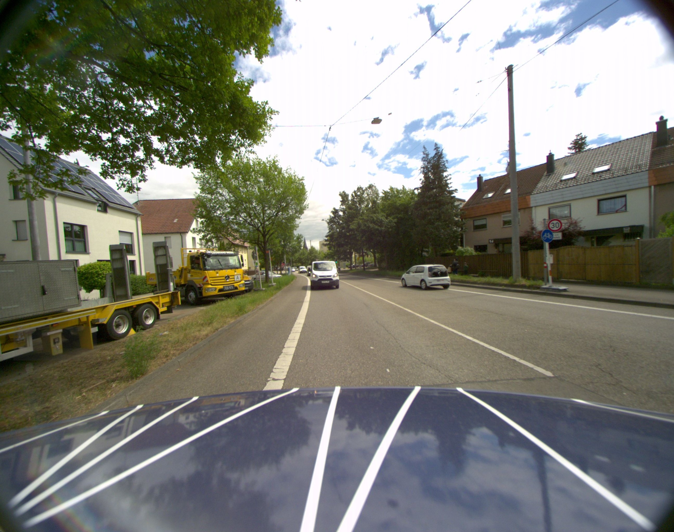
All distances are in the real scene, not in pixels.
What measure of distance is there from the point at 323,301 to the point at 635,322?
9.88 metres

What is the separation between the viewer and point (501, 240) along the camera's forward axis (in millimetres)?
21671

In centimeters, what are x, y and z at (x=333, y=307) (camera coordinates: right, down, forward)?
(-21, 158, 973)

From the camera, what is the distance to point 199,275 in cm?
1140

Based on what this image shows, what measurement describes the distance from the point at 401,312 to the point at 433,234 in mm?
17729

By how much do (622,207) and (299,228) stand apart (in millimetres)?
23348

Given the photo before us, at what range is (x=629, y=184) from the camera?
16.1 meters

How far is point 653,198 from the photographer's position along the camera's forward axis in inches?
610

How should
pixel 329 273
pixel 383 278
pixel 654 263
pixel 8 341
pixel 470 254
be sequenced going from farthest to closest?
pixel 383 278, pixel 470 254, pixel 329 273, pixel 654 263, pixel 8 341

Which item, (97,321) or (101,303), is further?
(101,303)

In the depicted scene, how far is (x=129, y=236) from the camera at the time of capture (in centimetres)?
2356

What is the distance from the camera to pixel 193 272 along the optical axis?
11.6m

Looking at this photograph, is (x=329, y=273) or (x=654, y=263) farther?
(x=329, y=273)

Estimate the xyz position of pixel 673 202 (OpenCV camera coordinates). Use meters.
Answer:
(21.06, -4.17, 14.87)

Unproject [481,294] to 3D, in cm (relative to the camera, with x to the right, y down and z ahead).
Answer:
(725, 130, 1194)

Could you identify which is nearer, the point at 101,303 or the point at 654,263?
the point at 101,303

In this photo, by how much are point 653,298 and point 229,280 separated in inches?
666

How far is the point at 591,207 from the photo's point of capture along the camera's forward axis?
58.3 feet

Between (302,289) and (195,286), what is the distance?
754cm

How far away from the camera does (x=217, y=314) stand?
8.72 meters

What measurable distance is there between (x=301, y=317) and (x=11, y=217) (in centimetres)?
2342

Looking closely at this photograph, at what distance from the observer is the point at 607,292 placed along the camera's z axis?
9637 millimetres

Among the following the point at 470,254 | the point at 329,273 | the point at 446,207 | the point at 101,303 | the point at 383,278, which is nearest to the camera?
the point at 101,303
